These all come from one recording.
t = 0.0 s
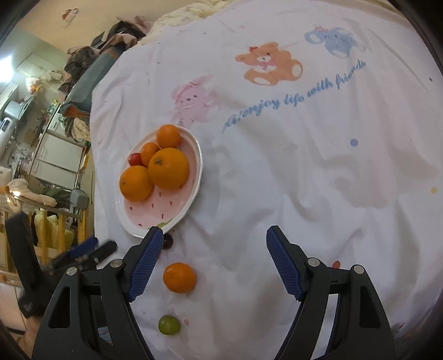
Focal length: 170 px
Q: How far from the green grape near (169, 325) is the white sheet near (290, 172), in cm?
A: approx. 25.2 cm
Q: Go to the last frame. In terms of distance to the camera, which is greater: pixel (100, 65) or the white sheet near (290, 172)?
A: pixel (100, 65)
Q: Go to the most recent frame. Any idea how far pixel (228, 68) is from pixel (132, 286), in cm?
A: approx. 35.0 cm
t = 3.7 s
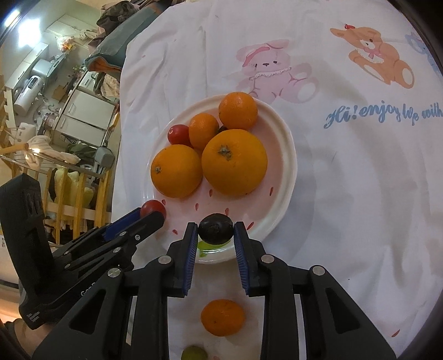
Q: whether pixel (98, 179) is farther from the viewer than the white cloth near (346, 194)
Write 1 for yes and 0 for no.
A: 1
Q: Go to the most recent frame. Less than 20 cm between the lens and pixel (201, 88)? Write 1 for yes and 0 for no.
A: 0
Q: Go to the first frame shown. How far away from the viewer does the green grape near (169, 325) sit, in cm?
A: approx. 16.5 cm
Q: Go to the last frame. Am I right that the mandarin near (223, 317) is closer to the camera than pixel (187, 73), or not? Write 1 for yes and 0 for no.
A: 1
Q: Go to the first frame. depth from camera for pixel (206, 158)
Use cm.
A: approx. 24.6 cm
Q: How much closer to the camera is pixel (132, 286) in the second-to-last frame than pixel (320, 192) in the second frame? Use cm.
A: 6.3 cm
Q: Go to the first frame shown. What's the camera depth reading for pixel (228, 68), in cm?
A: approx. 27.4 cm
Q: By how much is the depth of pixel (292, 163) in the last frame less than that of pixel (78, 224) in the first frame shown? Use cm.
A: 104.3 cm
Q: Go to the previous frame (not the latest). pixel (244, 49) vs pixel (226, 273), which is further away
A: pixel (244, 49)
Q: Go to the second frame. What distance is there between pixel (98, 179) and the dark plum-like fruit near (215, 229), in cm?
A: approx. 223.0 cm
